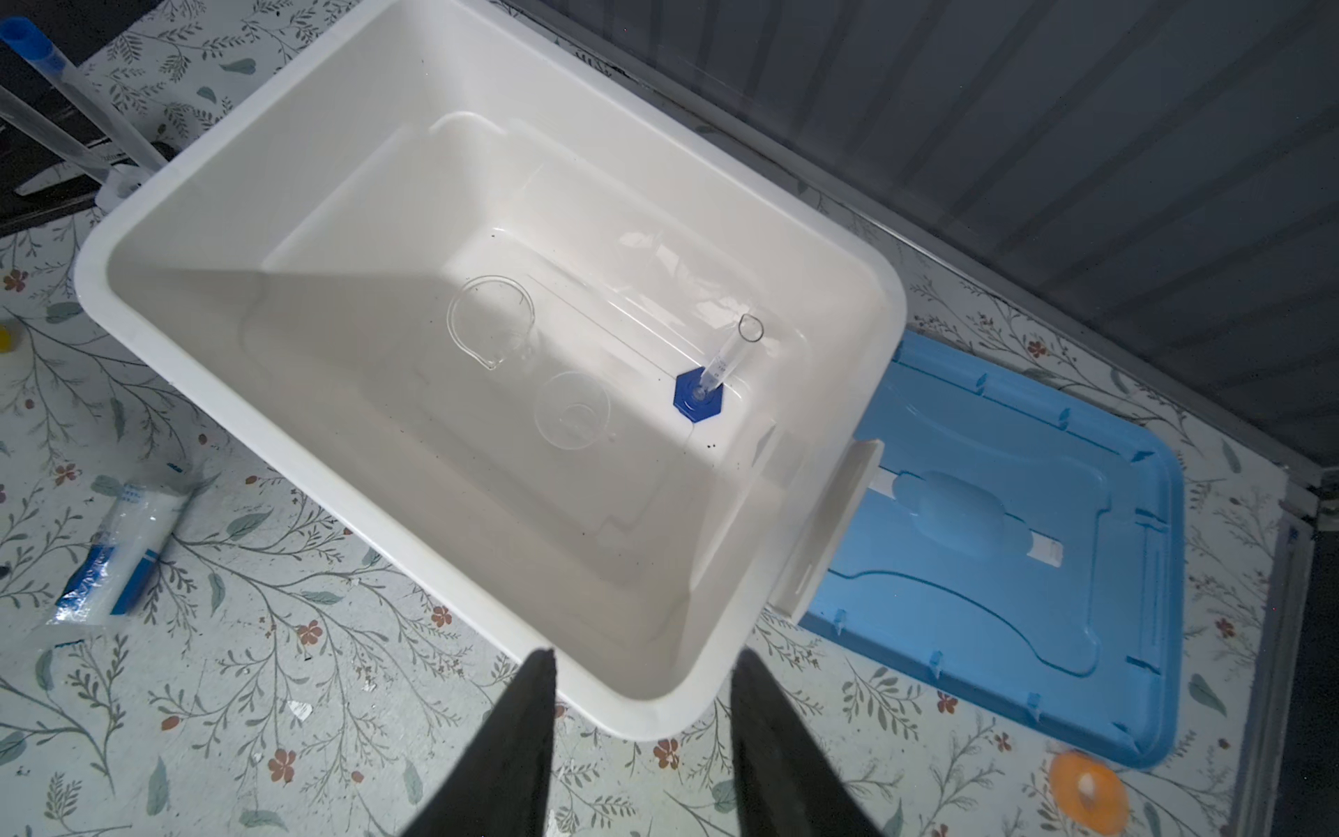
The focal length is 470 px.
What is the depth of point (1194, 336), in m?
0.412
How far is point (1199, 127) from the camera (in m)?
0.309
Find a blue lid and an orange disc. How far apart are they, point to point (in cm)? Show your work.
Blue lid: pixel (1001, 582), depth ≈ 36.2 cm
Orange disc: pixel (1085, 786), depth ≈ 32.4 cm
Difference across the image ≈ 12.2 cm
Depth difference = 36.2 − 32.4 = 3.8 cm
Straight-line distance = √(difference across the image² + depth difference²) = √(12.2² + 3.8²) = 12.8 cm
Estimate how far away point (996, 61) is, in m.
0.340
